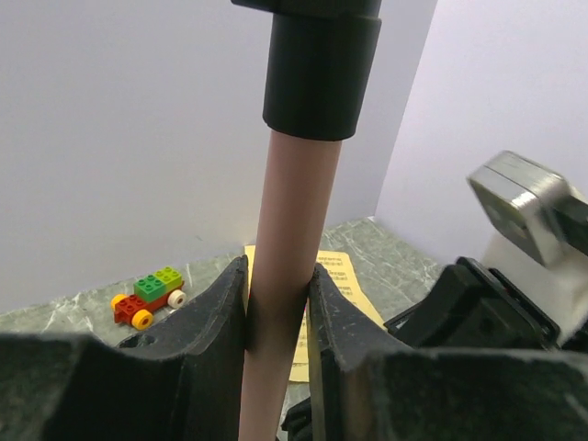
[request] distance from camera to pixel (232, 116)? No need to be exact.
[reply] 25 in
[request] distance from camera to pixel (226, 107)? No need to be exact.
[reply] 24 in
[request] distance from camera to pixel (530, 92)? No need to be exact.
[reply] 27 in
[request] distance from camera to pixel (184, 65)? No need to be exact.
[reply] 22 in
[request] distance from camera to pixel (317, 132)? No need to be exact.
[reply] 4 in
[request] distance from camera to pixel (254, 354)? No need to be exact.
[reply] 5 in
